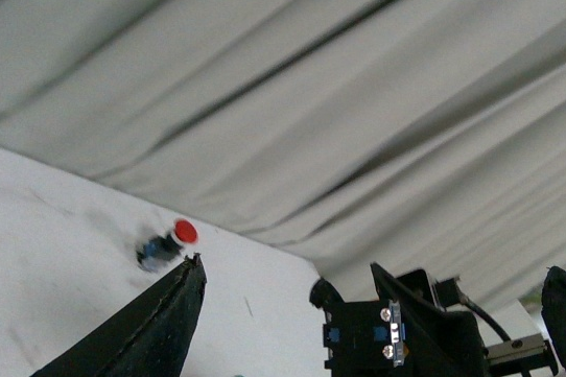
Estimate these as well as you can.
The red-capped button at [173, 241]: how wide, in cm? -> roughly 3.7 cm
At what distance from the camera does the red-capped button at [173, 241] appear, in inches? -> roughly 21.1 in
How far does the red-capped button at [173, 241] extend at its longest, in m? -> roughly 0.082 m
